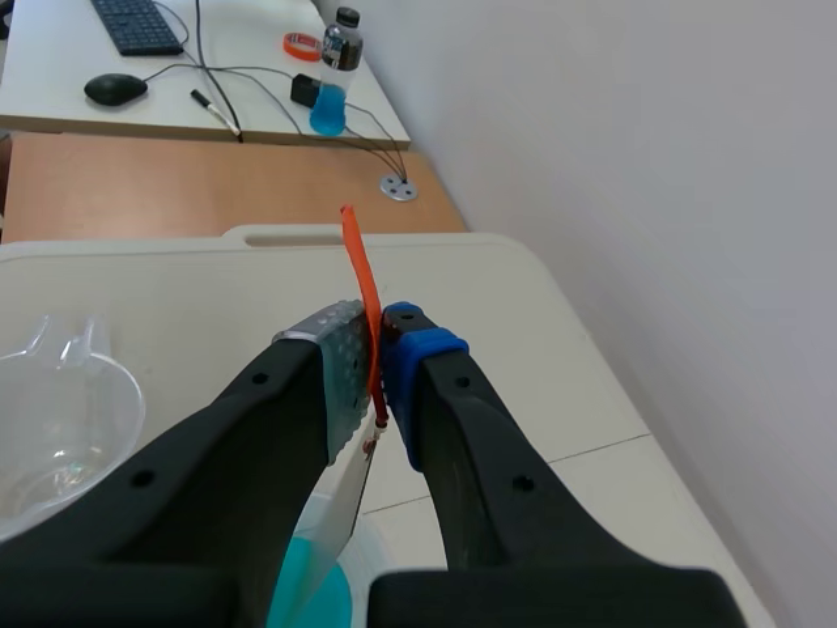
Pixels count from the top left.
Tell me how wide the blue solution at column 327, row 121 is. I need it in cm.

Somewhere near 6.2 cm.

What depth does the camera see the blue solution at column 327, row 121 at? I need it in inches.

The blue solution at column 327, row 121 sits about 38.2 in away.

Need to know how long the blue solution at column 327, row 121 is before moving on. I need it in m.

0.091 m.

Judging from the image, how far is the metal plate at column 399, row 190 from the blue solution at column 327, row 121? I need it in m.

Roughly 0.196 m.

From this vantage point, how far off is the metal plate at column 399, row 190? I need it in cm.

95.2 cm or so.

